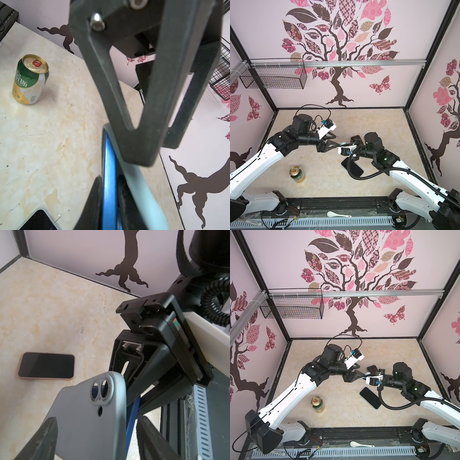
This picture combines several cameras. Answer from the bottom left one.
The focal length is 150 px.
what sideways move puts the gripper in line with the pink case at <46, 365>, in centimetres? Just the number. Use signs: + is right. -13
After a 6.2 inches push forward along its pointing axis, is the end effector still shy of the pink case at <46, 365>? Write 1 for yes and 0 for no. 1
